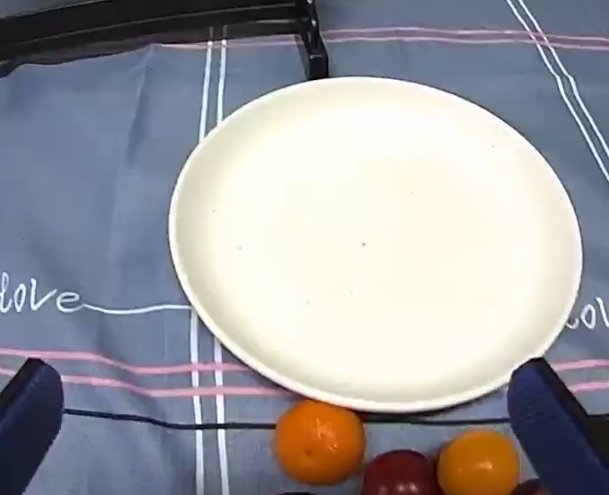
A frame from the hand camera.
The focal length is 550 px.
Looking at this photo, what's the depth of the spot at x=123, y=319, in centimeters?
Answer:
I'd say 31.8 cm.
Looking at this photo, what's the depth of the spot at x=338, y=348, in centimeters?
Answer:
I'd say 30.6 cm.
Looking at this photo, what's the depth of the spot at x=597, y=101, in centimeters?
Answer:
I'd say 42.4 cm.
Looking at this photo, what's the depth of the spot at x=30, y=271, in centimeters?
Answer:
I'd say 33.2 cm.
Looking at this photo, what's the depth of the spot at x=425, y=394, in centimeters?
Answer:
I'd say 26.7 cm.
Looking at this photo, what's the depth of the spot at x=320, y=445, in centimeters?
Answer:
I'd say 25.0 cm.
